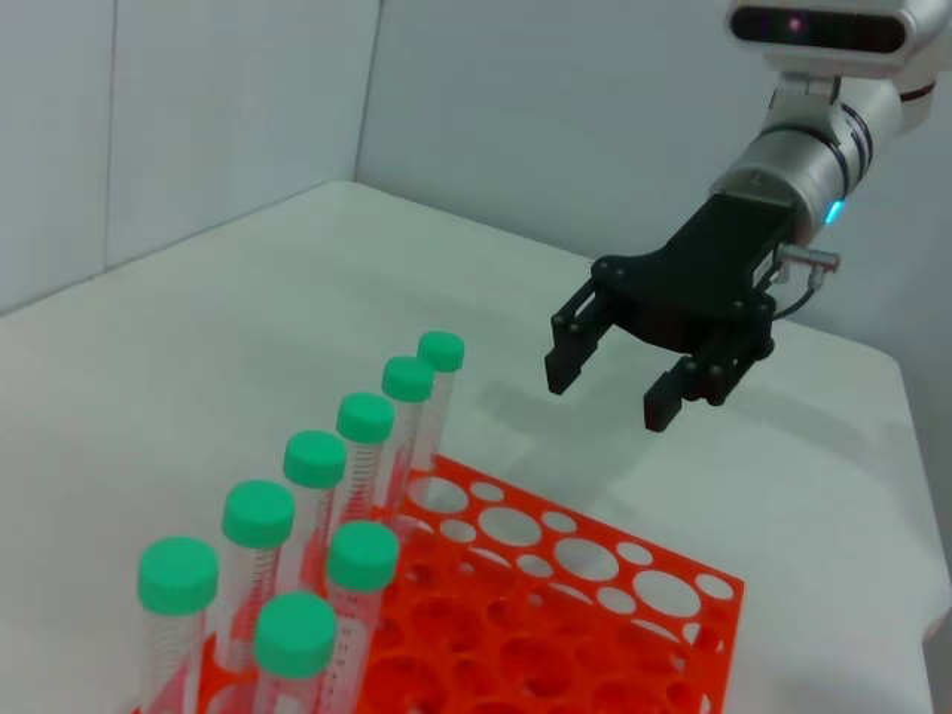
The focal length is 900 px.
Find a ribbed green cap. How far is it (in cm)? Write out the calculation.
Pixel: (176, 565)
Opposite edges: (139, 576), (217, 576)
Size in pixels = 217 - 139 = 78 px
Real size ~ 1.9 cm
Depth = focal length * real size / size in pixels = 900 * 1.9 / 78 = 21.9 cm
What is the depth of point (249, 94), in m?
0.712
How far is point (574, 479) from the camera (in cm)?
52.8
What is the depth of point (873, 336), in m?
0.855
